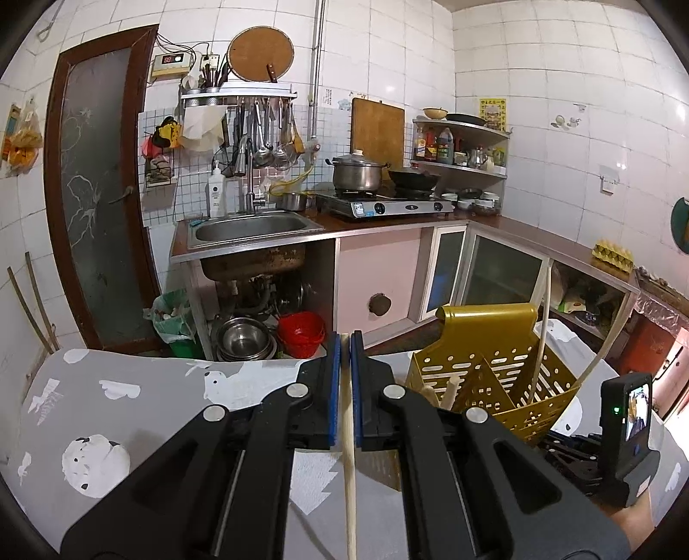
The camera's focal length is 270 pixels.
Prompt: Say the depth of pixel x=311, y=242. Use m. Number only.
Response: 1.164

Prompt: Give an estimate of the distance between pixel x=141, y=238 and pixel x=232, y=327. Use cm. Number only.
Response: 69.0

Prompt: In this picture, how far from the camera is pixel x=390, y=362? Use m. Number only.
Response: 0.363

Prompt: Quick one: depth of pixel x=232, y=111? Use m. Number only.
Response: 1.043

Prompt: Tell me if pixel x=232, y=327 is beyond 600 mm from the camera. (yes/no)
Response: Yes

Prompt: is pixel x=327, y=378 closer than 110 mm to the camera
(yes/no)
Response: Yes

